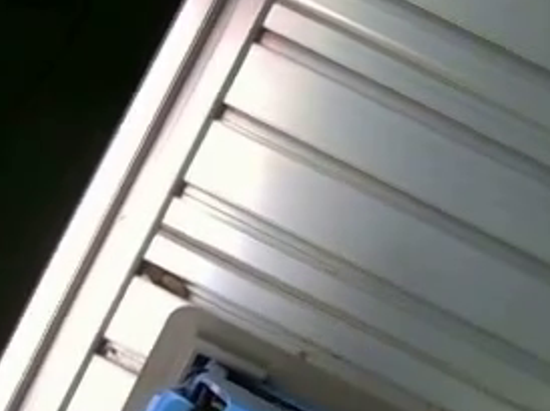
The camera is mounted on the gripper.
- Any idea how far point (498, 333) is from point (187, 183), in m? Format: JSON
- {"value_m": 0.155}
- How far does point (53, 271) lie from the point of view of this shot, in m? Format: JSON
- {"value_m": 0.353}
- For point (280, 377) and point (103, 139), whose distance to the camera is larger? Format: JSON
- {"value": "point (103, 139)"}
- point (139, 23) vs point (498, 333), which is further away
Format: JSON
- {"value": "point (139, 23)"}
- How far is point (139, 23) away from point (151, 383), in m? Format: JSON
- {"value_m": 0.957}
- Point (187, 183): more than 0.9 meters from the lens or not? Format: JSON
- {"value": false}
- Estimate the real-world distance between point (53, 271) and point (103, 139). In m, please. Format: JSON
- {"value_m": 0.865}
- Along the viewing direction, how far away is point (151, 383), in m? Format: JSON
- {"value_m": 0.341}
